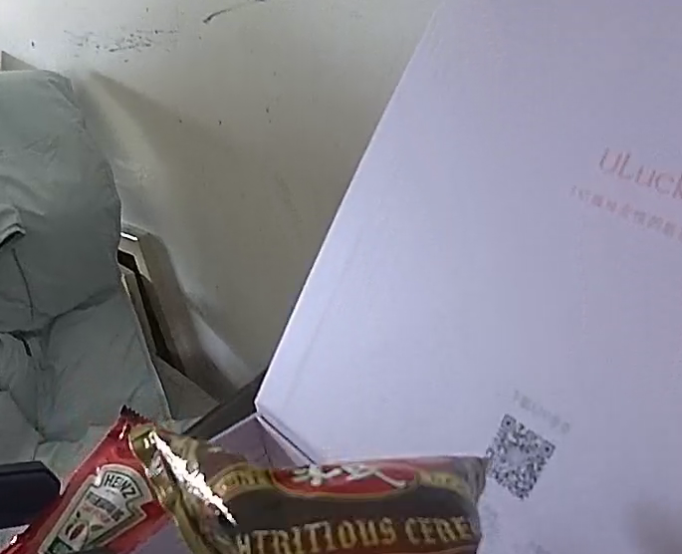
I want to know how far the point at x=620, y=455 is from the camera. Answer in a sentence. The point at x=620, y=455 is at a depth of 14.3 centimeters.
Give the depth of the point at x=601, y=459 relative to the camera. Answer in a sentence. The point at x=601, y=459 appears at a camera distance of 14.6 centimeters.
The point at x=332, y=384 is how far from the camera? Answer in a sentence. Looking through the camera, the point at x=332, y=384 is about 22.0 centimeters away.
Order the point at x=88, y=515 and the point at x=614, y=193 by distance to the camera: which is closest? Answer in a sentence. In the comparison between the point at x=88, y=515 and the point at x=614, y=193, the closer to the camera is the point at x=88, y=515.
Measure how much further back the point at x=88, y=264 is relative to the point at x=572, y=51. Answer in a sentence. The offset in depth of the point at x=88, y=264 relative to the point at x=572, y=51 is 53.6 centimeters.
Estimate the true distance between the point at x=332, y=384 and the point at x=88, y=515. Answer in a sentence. A straight line from the point at x=332, y=384 to the point at x=88, y=515 would be 10.3 centimeters long.
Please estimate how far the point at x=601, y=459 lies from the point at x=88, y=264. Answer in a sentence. The 3D distance between the point at x=601, y=459 and the point at x=88, y=264 comes to 69.3 centimeters.
